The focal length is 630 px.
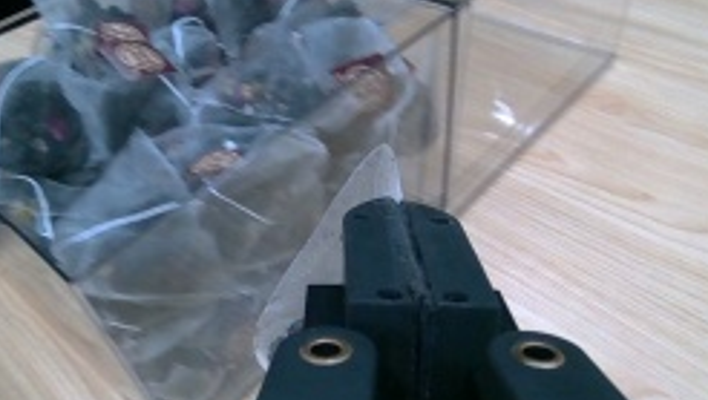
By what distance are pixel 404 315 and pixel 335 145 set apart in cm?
13.0

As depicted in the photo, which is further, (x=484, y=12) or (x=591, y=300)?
(x=591, y=300)

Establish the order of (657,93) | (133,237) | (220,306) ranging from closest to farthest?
(133,237), (220,306), (657,93)

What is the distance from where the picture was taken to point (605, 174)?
31.0 centimetres

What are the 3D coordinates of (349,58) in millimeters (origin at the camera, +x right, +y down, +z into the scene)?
(-2, -48, 218)

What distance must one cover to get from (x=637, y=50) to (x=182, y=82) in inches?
11.75

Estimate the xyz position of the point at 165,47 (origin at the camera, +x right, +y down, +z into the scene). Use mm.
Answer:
(-70, -57, 234)

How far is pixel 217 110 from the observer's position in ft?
0.687

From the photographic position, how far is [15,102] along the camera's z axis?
207mm

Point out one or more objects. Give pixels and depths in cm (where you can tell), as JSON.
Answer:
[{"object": "tea bag", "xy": [369, 191]}, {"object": "box", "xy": [519, 38], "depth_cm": 26.6}]

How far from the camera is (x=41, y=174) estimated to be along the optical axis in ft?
0.700

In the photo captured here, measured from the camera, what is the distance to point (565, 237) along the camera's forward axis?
280mm

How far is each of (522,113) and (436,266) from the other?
226mm

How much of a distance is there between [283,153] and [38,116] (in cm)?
8.9

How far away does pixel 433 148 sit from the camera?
0.251 meters

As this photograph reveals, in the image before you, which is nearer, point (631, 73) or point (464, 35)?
point (464, 35)

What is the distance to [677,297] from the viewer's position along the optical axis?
25.3cm

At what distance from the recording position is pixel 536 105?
311 mm
